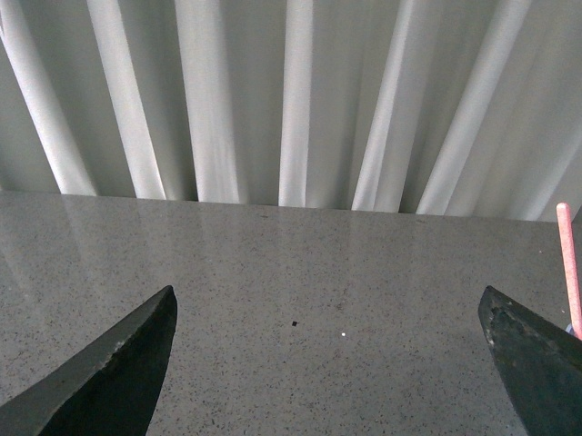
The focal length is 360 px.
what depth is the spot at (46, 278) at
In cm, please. It's roughly 49.0 cm from the lens.
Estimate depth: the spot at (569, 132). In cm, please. It's roughly 56.8 cm from the lens.
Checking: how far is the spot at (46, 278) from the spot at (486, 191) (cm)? That's roughly 72.6 cm.
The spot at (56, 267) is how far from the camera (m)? Depth: 0.509 m.
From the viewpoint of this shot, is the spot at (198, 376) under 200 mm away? no
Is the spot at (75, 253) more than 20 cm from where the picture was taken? yes
